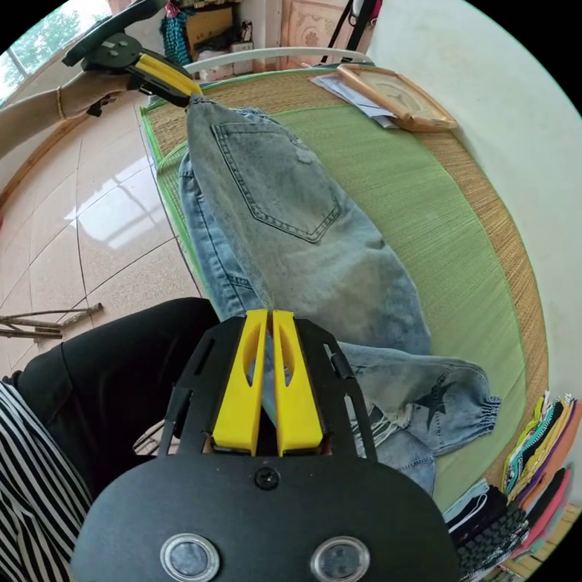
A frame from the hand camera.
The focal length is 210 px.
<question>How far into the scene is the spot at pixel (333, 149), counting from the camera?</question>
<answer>44.7cm</answer>
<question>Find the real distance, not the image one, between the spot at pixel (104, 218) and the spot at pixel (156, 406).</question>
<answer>124.0cm</answer>
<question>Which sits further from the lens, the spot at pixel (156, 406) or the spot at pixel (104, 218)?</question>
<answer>the spot at pixel (104, 218)</answer>
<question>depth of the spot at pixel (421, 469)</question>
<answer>30.0cm</answer>
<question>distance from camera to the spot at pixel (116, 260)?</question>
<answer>82.5cm</answer>
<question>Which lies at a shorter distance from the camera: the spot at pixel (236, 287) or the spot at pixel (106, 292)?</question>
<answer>the spot at pixel (236, 287)</answer>
